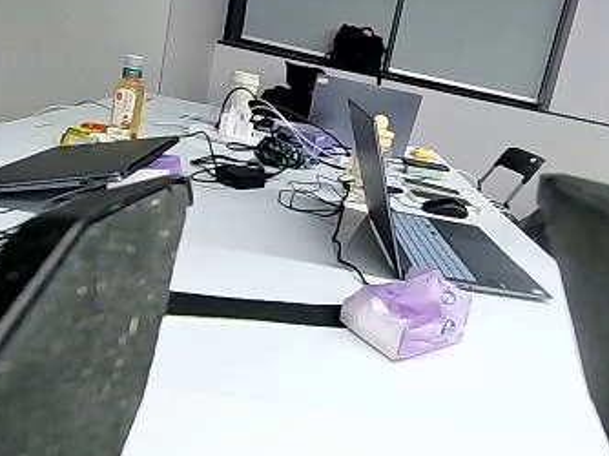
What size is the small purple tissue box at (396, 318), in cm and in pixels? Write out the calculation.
True size ≈ 13.4 cm
Endpoints: (357, 331), (469, 295)
Size in pixels = √((469 - 357)² + (331 - 295)²) = 118 px
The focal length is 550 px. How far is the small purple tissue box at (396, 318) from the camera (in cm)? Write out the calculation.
Distance from the camera = focal length · true size / size in pixels = 550 · 13.4 / 118 = 62.5 cm
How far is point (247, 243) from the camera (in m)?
0.794
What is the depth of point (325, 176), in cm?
126.6
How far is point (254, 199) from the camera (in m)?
1.010
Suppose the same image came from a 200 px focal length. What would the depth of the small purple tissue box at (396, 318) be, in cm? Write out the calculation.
Distance from the camera = focal length · true size / size in pixels = 200 · 13.4 / 118 = 22.7 cm
